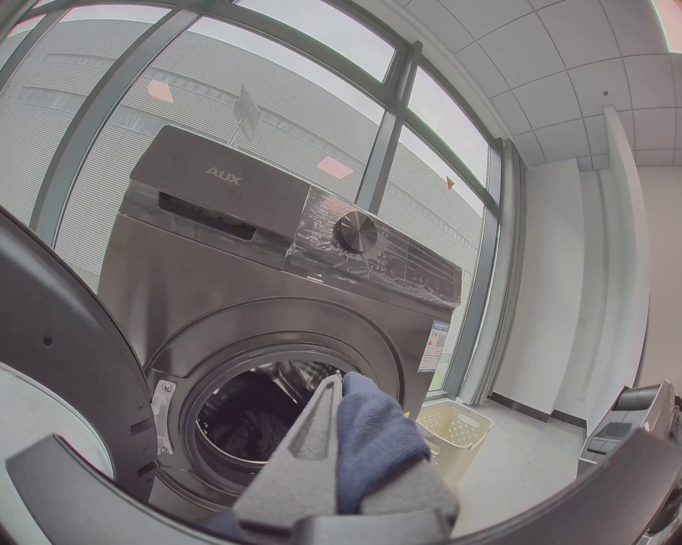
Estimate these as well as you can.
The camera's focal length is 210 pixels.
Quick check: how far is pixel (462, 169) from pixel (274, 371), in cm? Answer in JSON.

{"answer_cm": 207.4}

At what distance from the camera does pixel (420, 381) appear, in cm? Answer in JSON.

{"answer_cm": 39.6}

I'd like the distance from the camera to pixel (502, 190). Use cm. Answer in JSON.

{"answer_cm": 186.7}

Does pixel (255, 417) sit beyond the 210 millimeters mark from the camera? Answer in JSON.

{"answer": true}

